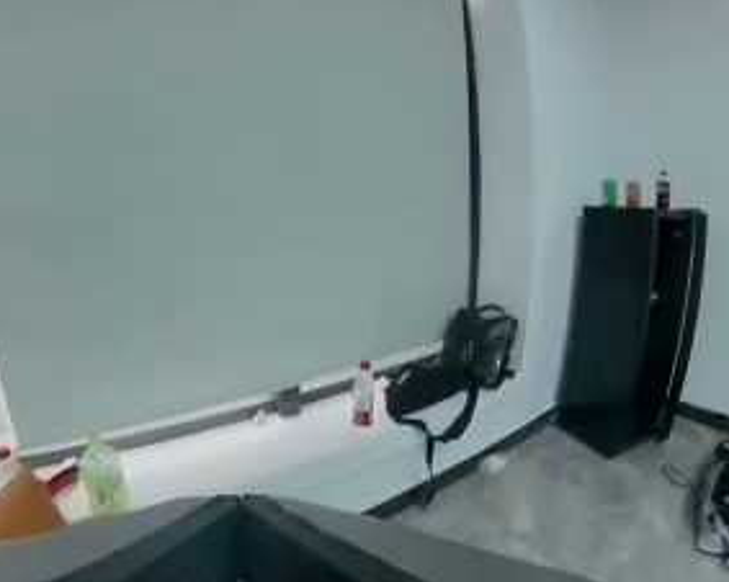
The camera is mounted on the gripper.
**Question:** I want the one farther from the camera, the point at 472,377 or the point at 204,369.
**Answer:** the point at 472,377

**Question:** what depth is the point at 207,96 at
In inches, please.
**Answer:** around 34.9 inches

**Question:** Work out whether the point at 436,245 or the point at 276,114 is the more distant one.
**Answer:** the point at 436,245

